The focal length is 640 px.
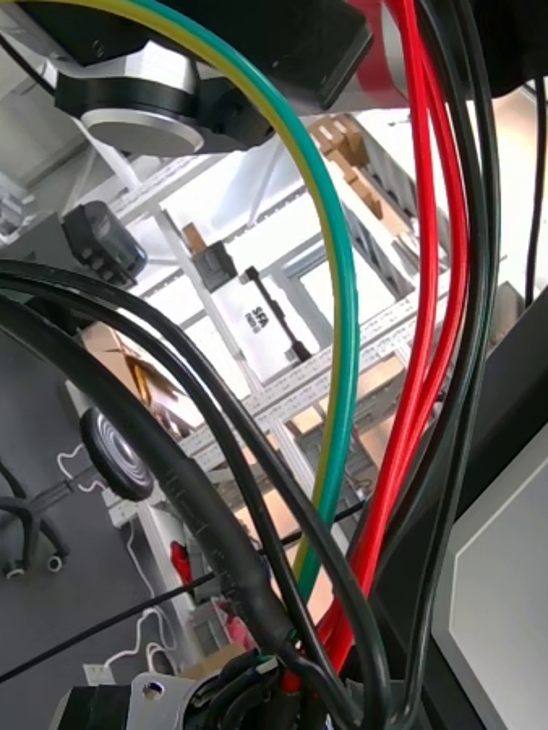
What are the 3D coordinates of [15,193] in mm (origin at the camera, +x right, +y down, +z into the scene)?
(-1147, -756, 2845)

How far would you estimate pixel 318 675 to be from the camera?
0.270 feet

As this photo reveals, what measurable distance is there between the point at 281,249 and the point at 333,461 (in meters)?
3.97

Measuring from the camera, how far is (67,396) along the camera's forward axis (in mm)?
2888

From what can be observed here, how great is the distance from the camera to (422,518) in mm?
203

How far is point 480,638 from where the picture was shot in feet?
0.58

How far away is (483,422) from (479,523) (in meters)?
0.03

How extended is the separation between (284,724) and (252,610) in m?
0.02

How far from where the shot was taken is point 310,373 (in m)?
3.85

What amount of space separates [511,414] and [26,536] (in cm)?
194.2

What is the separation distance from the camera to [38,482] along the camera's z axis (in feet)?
7.33

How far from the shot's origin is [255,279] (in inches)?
156.35

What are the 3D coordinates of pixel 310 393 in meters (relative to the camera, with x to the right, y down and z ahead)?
(0.217, 0.178, 3.852)

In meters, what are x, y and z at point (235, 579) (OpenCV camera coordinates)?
(-0.005, 0.029, 0.084)

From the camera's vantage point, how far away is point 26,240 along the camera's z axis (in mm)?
2785

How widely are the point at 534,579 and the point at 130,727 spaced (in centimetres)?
12.3

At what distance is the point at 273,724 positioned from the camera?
0.09 metres
